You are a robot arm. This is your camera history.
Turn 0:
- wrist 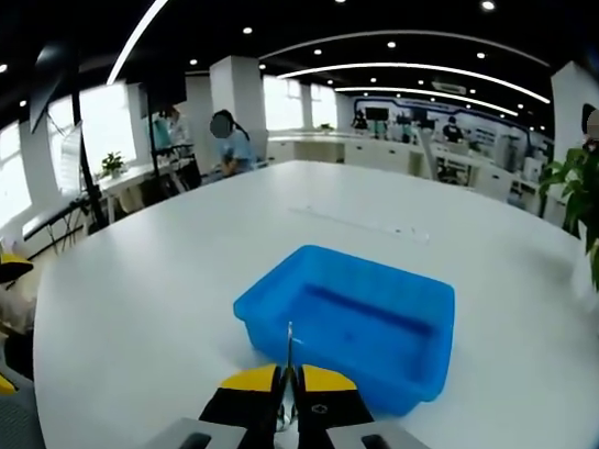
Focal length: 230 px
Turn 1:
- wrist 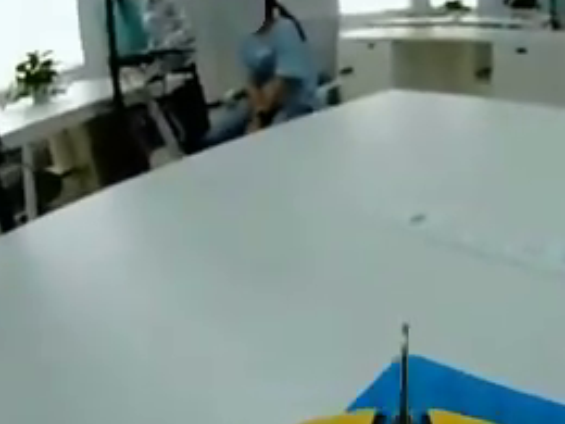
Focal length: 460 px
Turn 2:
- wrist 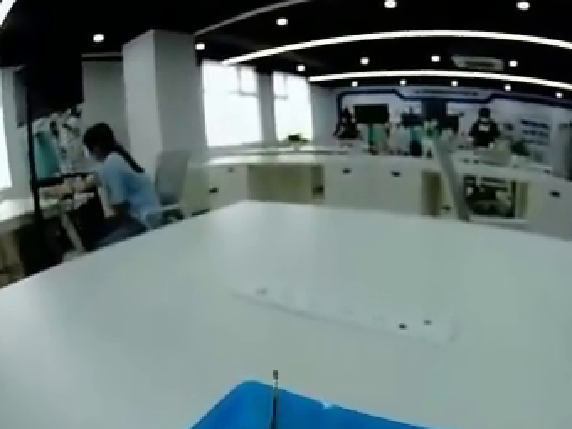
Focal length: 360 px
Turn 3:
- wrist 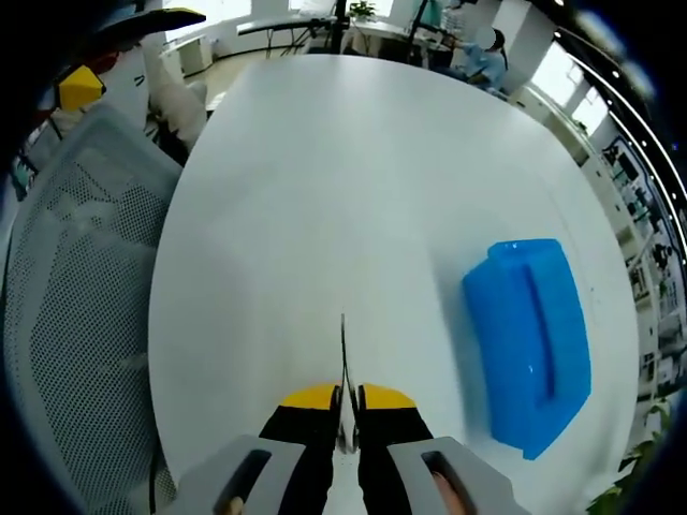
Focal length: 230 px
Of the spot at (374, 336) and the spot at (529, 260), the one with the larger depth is the spot at (529, 260).
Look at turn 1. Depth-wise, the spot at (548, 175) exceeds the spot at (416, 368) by 28.7cm.
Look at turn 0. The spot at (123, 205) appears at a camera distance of 236.1cm.
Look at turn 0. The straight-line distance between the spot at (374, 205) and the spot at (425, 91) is 560.5cm.
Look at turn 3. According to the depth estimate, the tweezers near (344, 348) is 14.6cm from the camera.
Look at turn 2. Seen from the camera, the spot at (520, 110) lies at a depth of 450.3cm.
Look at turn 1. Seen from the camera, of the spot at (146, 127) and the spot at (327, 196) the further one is the spot at (146, 127).
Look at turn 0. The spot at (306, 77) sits 514.4cm from the camera.
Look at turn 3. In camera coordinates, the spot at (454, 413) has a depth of 13.5cm.
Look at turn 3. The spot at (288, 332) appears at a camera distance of 14.6cm.
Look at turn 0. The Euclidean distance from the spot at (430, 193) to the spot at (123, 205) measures 315.8cm.
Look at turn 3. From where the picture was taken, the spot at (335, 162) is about 20.5cm away.
